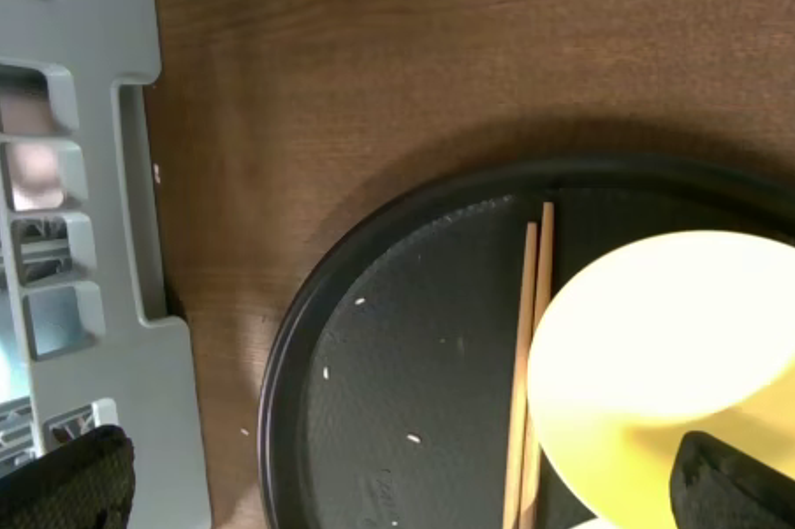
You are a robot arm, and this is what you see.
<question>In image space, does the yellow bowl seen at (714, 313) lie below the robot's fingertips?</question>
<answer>No.</answer>
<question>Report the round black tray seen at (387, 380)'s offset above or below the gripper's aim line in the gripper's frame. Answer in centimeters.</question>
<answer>12 cm down.</answer>
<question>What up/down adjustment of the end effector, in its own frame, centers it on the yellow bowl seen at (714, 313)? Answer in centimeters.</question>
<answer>4 cm down.</answer>
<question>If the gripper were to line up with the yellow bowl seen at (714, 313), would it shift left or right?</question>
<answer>Right.</answer>
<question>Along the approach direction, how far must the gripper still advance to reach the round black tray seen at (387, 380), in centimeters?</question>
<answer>~18 cm.</answer>
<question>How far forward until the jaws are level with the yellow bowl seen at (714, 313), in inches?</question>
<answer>~5 in.</answer>
